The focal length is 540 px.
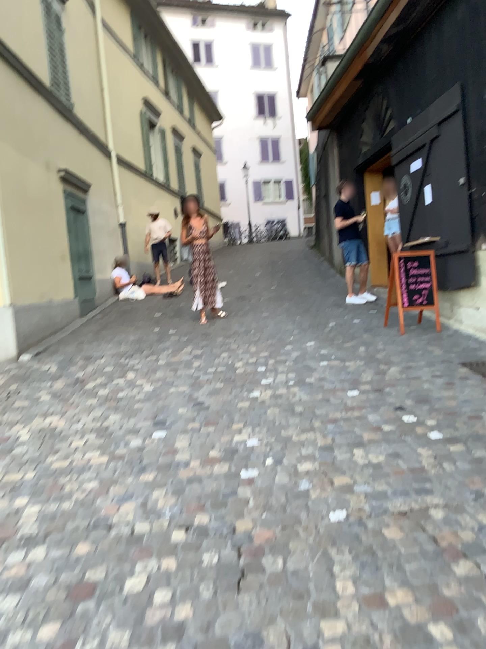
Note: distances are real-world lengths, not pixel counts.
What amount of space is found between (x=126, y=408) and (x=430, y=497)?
2.47 metres

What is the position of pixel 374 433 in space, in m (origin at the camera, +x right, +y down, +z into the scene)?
(0.86, 0.75, 3.50)

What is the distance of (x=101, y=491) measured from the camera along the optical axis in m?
2.96

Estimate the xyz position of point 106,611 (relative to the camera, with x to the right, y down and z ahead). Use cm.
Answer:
(-51, 110, 203)

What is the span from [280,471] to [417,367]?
7.46 ft

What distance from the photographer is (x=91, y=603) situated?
81.6 inches

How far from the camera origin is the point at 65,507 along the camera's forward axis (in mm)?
2822

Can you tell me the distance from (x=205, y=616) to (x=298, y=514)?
2.55 feet

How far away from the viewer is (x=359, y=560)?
7.29ft

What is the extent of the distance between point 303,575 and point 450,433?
1.68 metres

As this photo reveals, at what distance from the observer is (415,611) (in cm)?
191

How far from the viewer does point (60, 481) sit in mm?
3117

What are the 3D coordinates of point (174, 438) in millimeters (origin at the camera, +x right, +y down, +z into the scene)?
(-454, 817, 3631)

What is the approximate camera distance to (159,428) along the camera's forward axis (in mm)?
3824

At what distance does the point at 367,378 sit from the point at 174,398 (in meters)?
1.66

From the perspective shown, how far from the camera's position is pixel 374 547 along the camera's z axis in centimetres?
230

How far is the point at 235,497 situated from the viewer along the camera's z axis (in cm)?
281
